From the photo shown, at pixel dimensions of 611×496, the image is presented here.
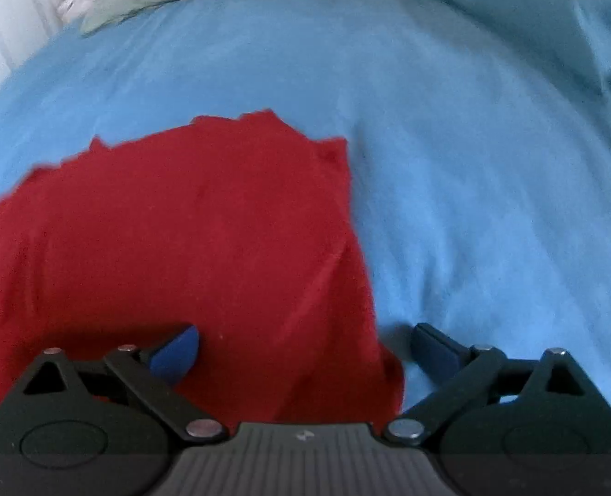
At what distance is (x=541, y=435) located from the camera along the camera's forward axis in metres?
0.05

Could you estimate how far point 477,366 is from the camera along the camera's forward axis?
0.07 meters

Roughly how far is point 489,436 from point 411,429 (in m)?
0.01

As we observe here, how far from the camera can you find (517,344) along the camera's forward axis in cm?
14.2

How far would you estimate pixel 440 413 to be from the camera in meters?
0.06

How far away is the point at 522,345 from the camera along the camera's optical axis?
14.2 centimetres

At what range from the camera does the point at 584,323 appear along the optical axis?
0.14 metres

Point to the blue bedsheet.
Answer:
(483, 171)

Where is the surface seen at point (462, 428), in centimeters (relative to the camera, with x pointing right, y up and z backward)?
(3.0, -3.4, -5.3)

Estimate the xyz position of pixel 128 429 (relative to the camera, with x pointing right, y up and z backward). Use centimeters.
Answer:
(-3.3, -3.3, -5.1)

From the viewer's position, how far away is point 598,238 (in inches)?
6.34

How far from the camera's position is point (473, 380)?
69mm
